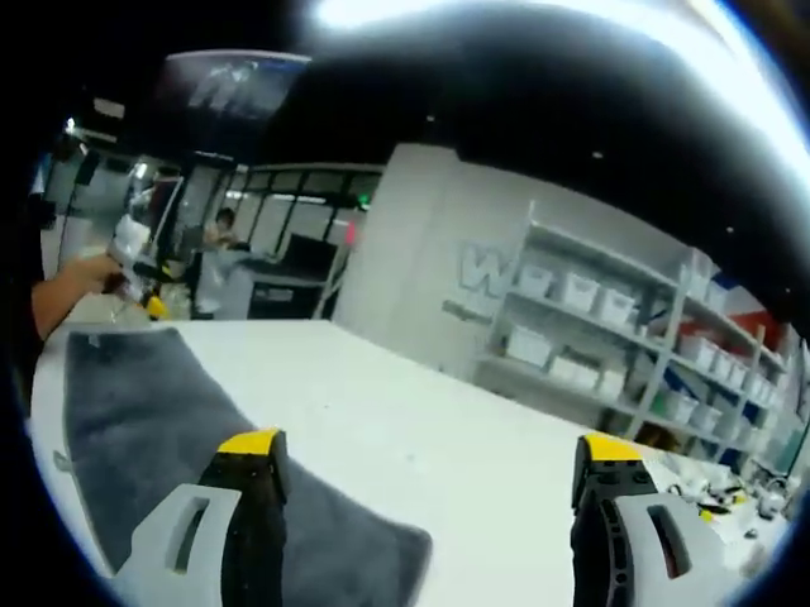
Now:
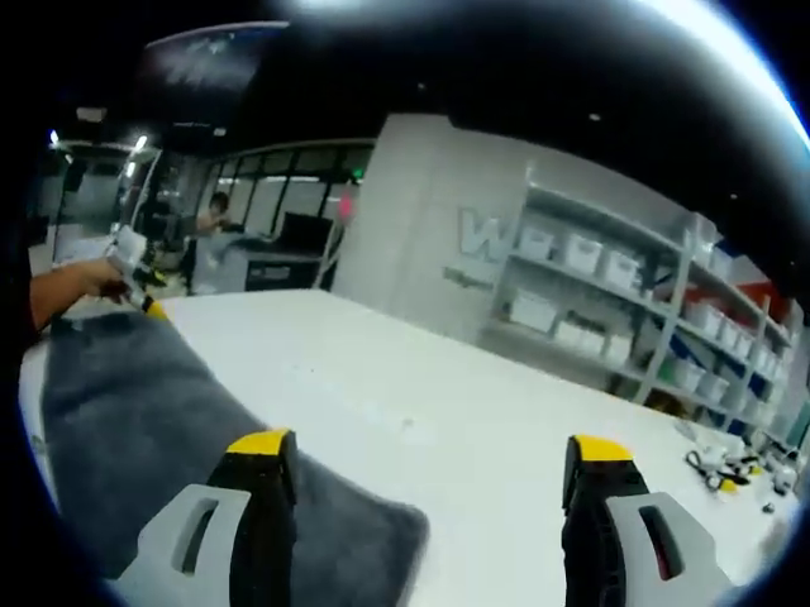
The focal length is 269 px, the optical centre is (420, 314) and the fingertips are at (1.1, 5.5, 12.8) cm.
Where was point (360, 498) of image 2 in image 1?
[367, 518]
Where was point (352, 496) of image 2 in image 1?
[361, 516]
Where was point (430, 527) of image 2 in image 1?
[433, 545]
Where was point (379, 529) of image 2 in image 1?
[383, 545]
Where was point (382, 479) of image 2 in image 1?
[391, 505]
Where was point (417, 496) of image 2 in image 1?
[421, 519]
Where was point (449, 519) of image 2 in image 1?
[454, 541]
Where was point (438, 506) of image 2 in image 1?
[441, 530]
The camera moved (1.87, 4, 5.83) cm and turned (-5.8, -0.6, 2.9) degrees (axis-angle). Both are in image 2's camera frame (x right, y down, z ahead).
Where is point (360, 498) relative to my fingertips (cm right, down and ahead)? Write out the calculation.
In image 1: (367, 518)
Lens distortion: too large to triangulate
Depth by eye ~ 22.7 cm
Right of the camera ~ -6.3 cm
Down from the camera ~ 19.2 cm
From the fingertips = (right, down, depth) - fingertips = (-6.3, 19.2, 22.7) - (1.1, 5.5, 12.8) = (-7.4, 13.7, 9.9) cm
Is that point where the fingertips would close? no
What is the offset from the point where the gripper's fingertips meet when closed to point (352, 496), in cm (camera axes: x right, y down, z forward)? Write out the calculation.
In image 1: (361, 516)
Lens distortion: too large to triangulate
Depth by eye ~ 22.6 cm
Right of the camera ~ -7.0 cm
Down from the camera ~ 18.9 cm
From the fingertips = (right, down, depth) - fingertips = (-7.0, 18.9, 22.6) - (1.1, 5.5, 12.8) = (-8.1, 13.4, 9.8) cm
Is that point where the fingertips would close? no
